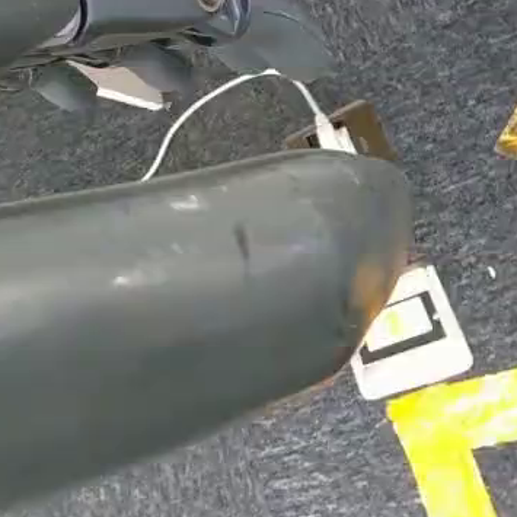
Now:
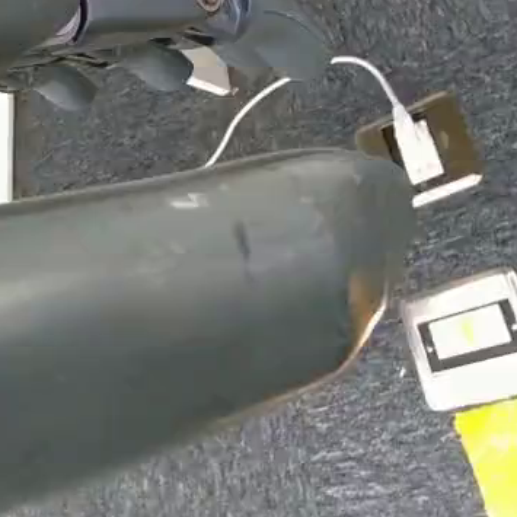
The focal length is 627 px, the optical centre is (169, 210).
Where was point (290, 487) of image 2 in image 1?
[240, 484]
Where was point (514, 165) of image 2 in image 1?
[427, 166]
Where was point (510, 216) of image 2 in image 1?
[426, 213]
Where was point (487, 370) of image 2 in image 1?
[412, 359]
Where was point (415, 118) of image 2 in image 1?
[336, 126]
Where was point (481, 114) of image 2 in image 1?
[395, 119]
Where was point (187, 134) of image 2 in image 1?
[124, 149]
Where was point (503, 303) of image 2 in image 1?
[424, 295]
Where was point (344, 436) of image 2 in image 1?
[287, 431]
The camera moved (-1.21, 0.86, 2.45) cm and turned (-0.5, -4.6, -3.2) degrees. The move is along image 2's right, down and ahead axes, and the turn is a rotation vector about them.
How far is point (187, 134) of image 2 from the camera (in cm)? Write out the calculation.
Match in image 1: (124, 149)
Lens distortion: small
With the camera's turn undone = (124, 149) rotated by (0.5, 4.6, 3.2) degrees = (178, 143)
Parallax in x = 178 − 187 = -9 px, too small to triangulate
Depth ≈ 86.8 cm
